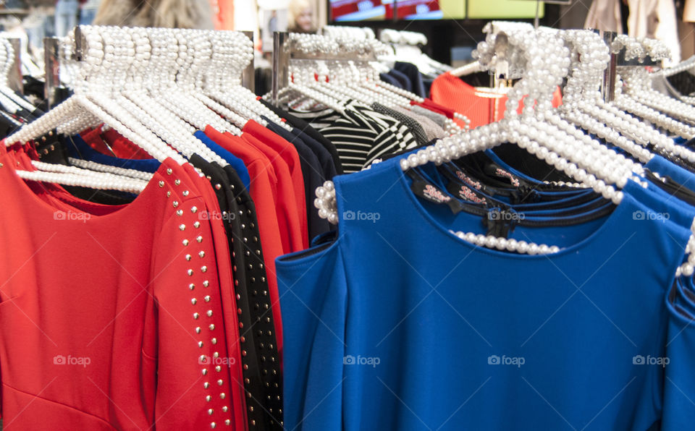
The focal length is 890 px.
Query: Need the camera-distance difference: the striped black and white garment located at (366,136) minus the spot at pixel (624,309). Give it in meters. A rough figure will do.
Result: It's 0.6m deeper.
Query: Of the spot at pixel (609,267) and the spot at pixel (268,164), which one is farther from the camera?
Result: My answer is the spot at pixel (268,164).
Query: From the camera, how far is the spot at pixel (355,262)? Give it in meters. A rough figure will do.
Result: That's 1.4m.
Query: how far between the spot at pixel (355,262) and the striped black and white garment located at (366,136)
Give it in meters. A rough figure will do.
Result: It comes to 0.6m.
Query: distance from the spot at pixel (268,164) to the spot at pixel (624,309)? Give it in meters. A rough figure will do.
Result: The distance is about 0.7m.
